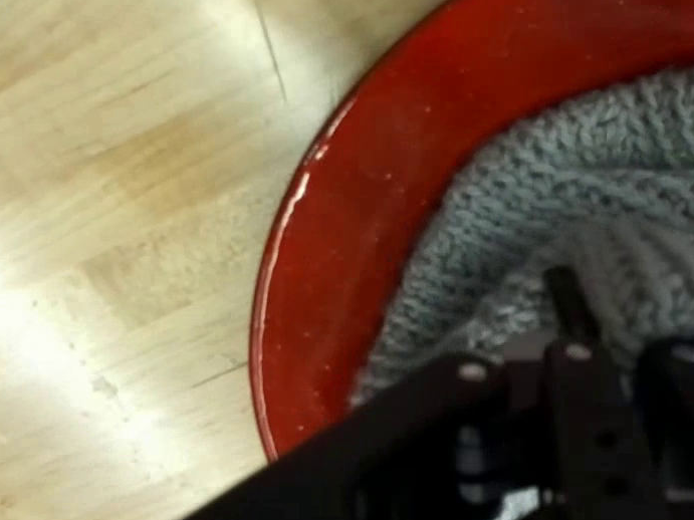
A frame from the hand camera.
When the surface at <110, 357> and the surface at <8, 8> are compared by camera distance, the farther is the surface at <110, 357>.
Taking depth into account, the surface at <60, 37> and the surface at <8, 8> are 1.4 centimetres apart.
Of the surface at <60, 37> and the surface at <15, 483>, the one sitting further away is the surface at <15, 483>.
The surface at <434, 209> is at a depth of 20.3 centimetres.
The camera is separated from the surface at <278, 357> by 21.6 centimetres.
